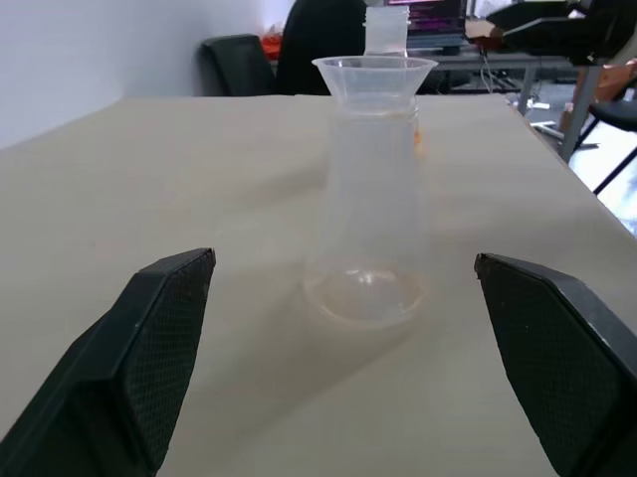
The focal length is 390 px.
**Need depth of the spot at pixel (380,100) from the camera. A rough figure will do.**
18 cm

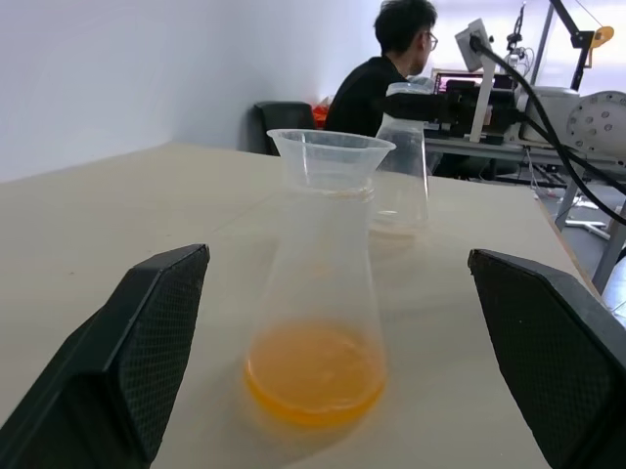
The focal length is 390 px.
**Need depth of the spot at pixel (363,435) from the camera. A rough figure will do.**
21 cm

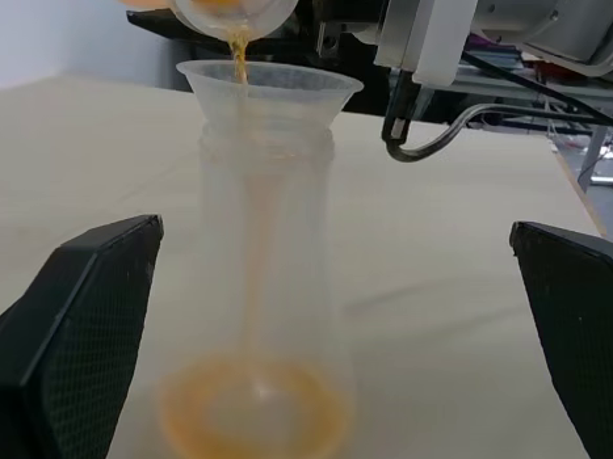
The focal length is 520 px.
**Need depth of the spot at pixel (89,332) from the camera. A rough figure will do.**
7 cm

